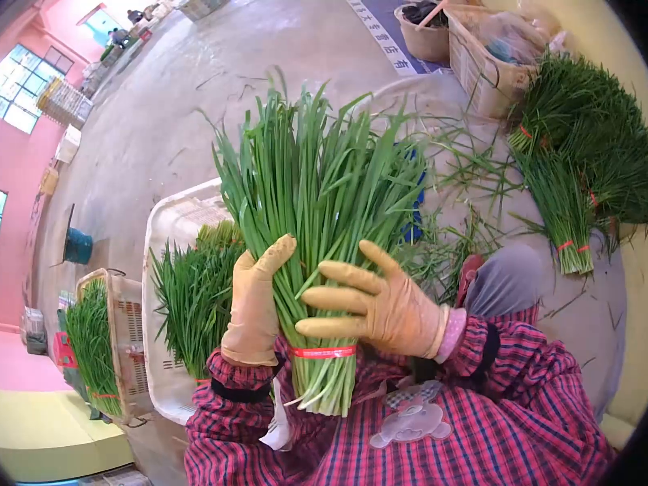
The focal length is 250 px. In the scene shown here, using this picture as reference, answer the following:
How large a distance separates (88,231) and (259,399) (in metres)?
2.352

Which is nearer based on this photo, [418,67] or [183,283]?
[183,283]

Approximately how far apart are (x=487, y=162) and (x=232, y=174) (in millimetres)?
872

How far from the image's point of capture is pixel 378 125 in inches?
36.47

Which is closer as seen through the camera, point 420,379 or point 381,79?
point 420,379

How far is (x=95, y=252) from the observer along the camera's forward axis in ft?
4.267

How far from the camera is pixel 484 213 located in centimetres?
71.8

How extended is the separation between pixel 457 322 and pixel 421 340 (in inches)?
1.82

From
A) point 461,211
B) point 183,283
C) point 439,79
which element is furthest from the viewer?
point 439,79

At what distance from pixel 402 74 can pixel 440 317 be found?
1149mm

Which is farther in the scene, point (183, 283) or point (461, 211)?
point (461, 211)

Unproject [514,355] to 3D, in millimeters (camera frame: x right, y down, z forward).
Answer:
(231, 135, 210)

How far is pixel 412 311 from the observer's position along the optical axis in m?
0.253

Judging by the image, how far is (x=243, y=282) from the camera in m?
0.246

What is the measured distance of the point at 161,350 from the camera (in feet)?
1.992

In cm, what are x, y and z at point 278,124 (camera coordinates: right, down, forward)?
(-6.0, -16.2, 31.0)

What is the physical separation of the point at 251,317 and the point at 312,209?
13.3 centimetres

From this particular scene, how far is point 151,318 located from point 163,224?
30.0 cm

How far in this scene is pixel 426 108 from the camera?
875 mm

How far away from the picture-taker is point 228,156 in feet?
1.010

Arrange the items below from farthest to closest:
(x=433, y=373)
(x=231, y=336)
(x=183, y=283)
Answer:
(x=183, y=283)
(x=433, y=373)
(x=231, y=336)

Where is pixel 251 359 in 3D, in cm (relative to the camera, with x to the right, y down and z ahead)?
(-7.5, 12.6, 23.9)

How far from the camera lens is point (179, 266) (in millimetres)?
645
